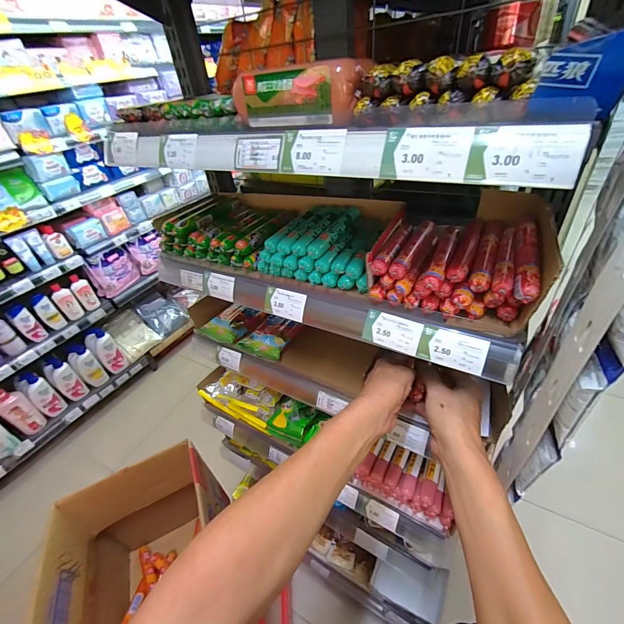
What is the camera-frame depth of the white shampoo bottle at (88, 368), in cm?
142.4
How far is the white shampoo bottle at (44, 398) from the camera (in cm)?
123.8
